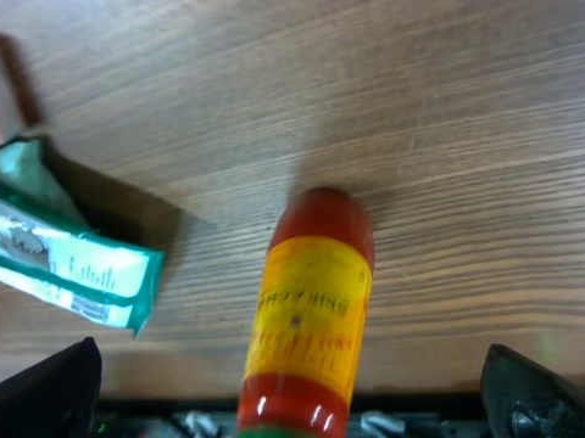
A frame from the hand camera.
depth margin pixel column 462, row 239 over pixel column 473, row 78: 59 mm.
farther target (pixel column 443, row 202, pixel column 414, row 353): Pixel column 414, row 353.
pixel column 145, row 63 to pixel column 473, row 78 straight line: 168 mm.
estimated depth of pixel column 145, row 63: 212 mm.
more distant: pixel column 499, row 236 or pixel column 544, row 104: Pixel column 499, row 236.
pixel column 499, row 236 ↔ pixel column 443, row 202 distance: 43 mm.
